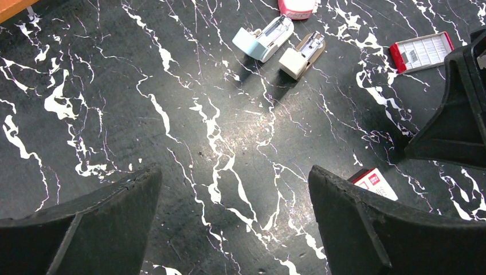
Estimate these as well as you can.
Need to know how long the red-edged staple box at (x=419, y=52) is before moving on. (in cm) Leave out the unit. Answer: 7
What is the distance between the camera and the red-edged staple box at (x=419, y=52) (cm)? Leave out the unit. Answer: 30
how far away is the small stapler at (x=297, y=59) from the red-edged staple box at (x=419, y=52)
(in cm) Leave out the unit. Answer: 19
